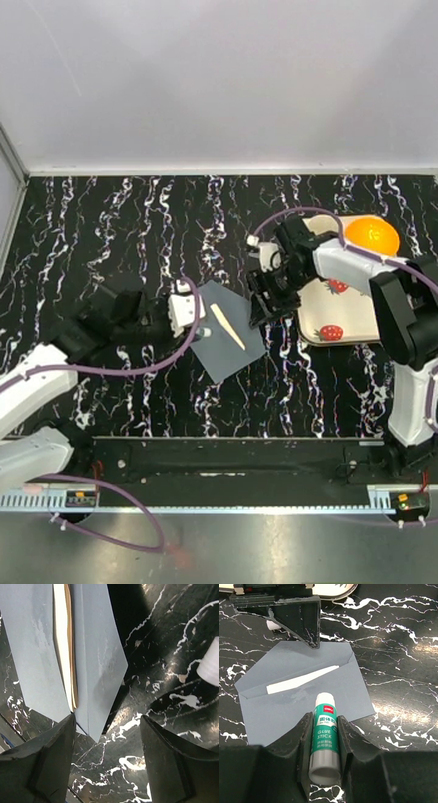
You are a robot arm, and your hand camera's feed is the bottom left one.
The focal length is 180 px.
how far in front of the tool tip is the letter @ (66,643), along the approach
6 centimeters.
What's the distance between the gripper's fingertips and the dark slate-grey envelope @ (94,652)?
6 centimeters.
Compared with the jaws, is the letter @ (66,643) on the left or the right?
Left.
